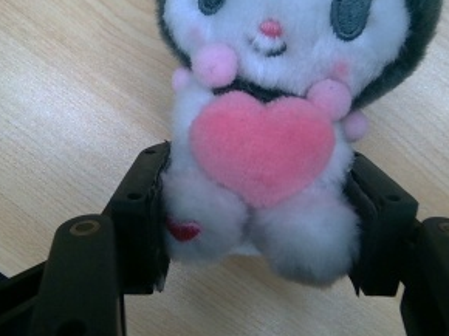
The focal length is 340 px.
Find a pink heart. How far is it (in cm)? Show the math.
Location: (263, 144)
Opposite edges: (210, 105), (317, 177)
Apparent size = √((317 − 210)² + (177 − 105)²) = 129 px
Real size ≈ 2.5 cm
Depth = focal length × real size / apparent size = 340 × 2.5 / 129 = 6.6 cm
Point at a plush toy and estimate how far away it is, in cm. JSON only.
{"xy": [294, 44], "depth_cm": 6.2}
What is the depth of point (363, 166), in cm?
8.8
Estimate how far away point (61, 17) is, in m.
0.14
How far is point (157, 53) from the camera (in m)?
0.14
